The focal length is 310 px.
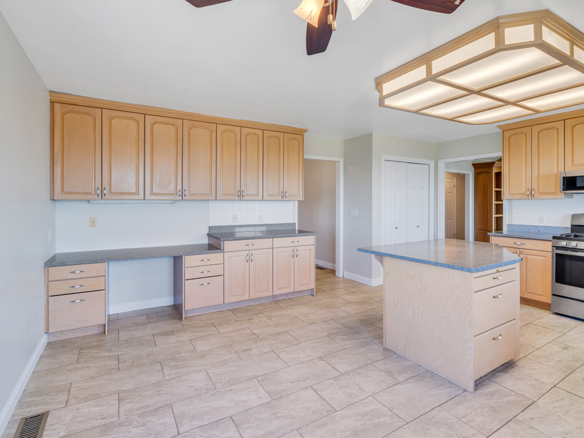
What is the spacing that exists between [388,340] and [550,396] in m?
1.11

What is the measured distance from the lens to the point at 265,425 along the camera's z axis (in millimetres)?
1836

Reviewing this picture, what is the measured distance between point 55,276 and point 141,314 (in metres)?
1.08

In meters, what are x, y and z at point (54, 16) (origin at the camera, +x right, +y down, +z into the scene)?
(-1.41, -1.20, 1.85)

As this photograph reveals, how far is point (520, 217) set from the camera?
4456mm

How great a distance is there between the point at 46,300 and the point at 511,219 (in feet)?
18.8

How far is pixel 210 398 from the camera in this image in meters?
2.10

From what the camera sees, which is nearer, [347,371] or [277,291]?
[347,371]

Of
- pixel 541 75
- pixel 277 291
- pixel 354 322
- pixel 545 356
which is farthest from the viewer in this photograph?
pixel 277 291

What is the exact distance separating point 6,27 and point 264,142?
271 cm

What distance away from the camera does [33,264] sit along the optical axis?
249 centimetres

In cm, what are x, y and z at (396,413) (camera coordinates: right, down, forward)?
(65, 121, 193)

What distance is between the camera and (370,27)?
1952 mm

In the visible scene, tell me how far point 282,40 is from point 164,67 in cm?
104

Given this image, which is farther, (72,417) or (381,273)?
(381,273)

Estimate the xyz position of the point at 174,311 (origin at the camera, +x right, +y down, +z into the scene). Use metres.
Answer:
(-1.42, 1.12, 3.76)

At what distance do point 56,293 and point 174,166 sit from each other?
170 centimetres

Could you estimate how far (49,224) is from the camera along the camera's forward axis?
122 inches

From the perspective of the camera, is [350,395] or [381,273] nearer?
[350,395]

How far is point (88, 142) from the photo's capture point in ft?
10.5

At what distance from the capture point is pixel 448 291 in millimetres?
2255

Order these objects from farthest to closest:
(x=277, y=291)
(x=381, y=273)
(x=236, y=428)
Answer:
(x=381, y=273) → (x=277, y=291) → (x=236, y=428)

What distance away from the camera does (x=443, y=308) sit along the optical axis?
229 centimetres
